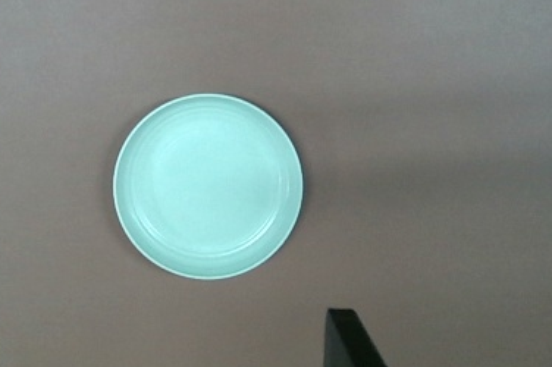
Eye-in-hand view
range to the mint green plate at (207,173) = 24.1 inches
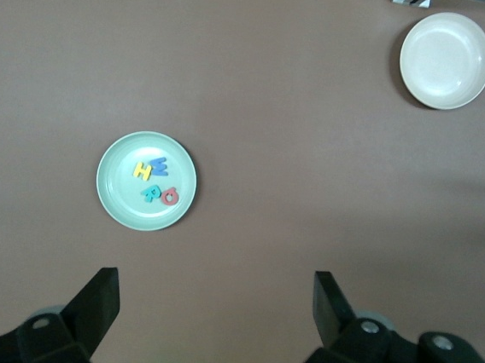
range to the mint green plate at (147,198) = 26.6 inches
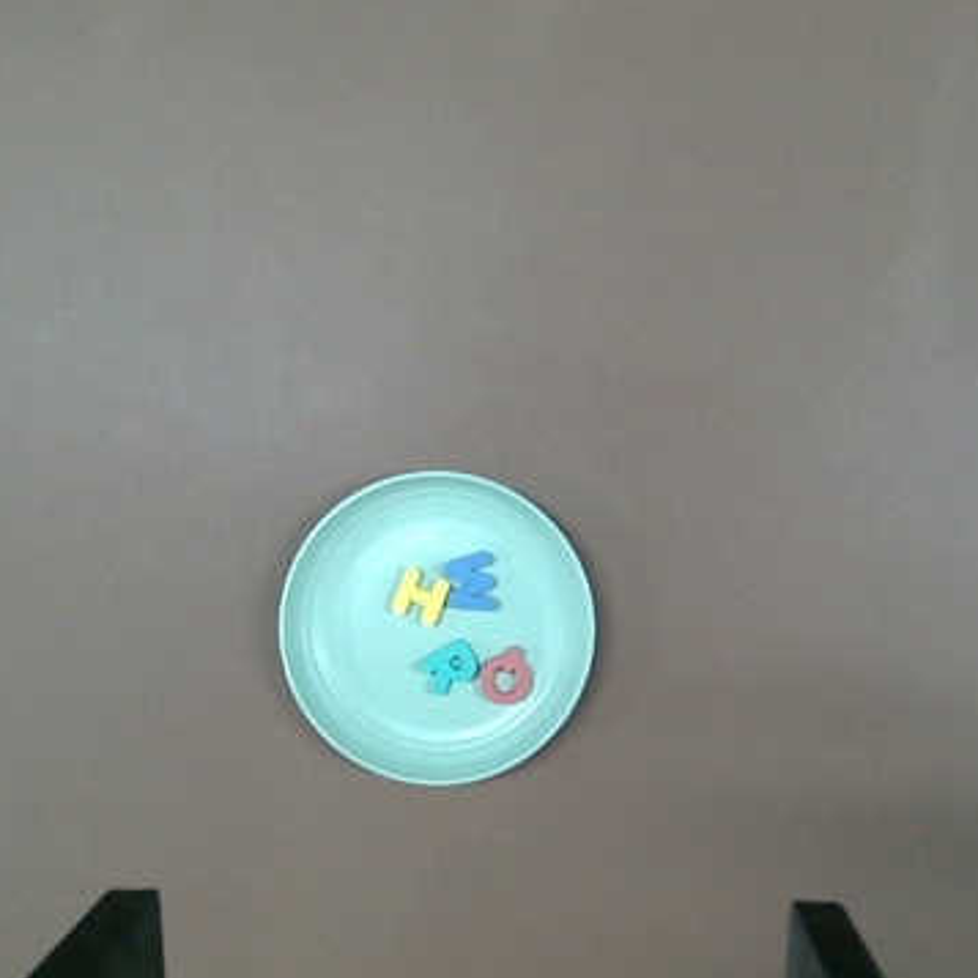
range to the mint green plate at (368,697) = 27.0 inches
